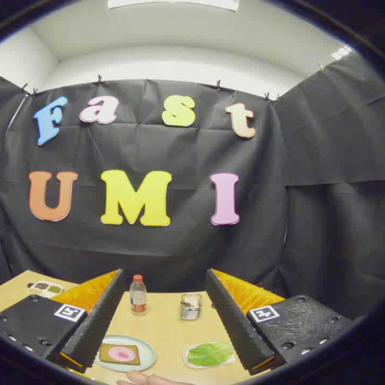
Compute the depth of the divided dish at 46,289 in camera coordinates. Use centimeters. Leave out the unit. -> 42.2
Relative to the camera, is the spot at 51,170 nearer than the spot at 194,101? -> Yes.
Is the spot at 173,285 nearer to the point the photo was taken from than the spot at 174,297? -> No.
what depth is the spot at 290,239 at
Use centimeters. Leave out the unit. -> 87.5
Is the spot at 181,147 at less than 140 centimetres from the camera? -> Yes.
Is the spot at 94,108 in excess of 200 centimetres from the lens? -> No.
How far is the divided dish at 46,289 located from the spot at 194,101 in centimeters? Leave out the unit. -> 142.0
